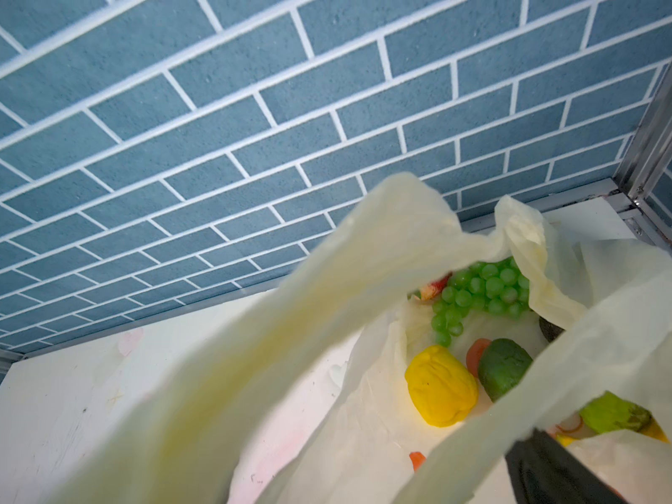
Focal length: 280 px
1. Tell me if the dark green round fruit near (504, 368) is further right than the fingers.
yep
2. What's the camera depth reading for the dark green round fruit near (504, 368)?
It's 28.2 cm away.
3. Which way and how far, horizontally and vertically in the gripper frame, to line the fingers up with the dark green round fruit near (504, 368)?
It's 13.9 cm to the right and 12.7 cm down in the gripper's frame.
